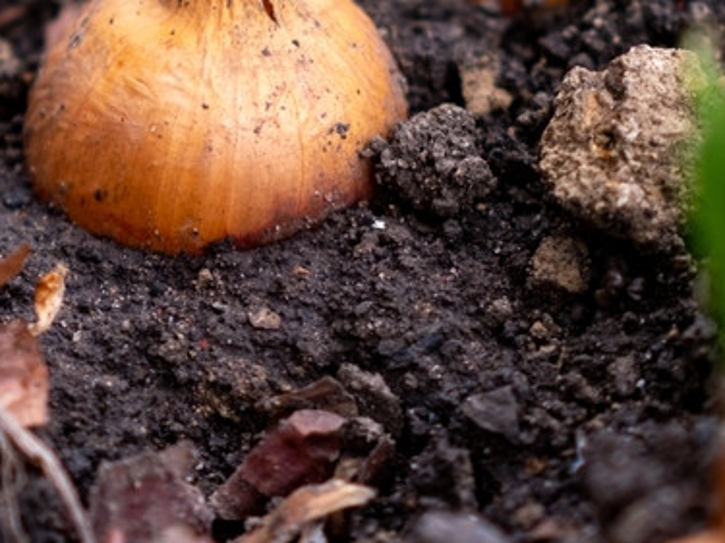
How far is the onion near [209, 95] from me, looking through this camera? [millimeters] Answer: 236
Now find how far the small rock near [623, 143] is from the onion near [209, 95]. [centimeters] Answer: 4.7
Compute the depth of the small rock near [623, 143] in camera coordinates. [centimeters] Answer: 23.0
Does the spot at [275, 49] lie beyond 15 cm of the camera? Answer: yes
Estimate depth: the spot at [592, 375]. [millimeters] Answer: 224
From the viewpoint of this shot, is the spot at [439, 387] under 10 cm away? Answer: no
